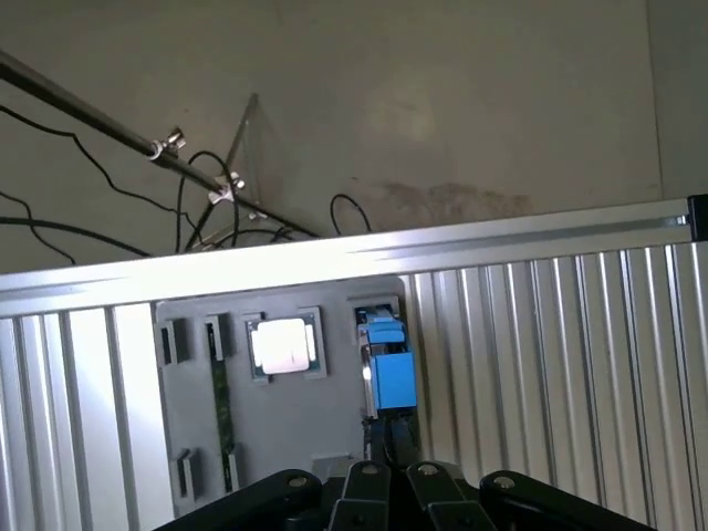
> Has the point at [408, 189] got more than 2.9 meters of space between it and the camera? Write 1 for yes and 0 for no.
0
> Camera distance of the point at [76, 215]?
~1.201 meters
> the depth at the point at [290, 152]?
~1.192 meters
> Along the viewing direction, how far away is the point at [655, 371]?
~0.370 meters
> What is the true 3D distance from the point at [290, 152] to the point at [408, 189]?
~0.341 meters
